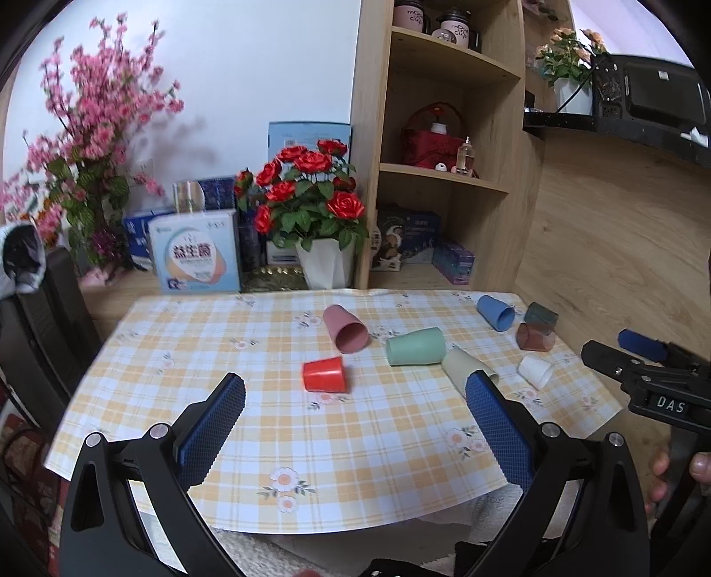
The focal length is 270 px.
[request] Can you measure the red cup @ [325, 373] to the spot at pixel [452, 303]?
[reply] About 48.6 cm.
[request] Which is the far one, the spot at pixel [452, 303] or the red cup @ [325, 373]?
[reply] The spot at pixel [452, 303] is the more distant one.
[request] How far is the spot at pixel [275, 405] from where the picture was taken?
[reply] That's 41.1 cm.
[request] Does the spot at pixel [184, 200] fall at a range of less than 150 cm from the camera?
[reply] yes
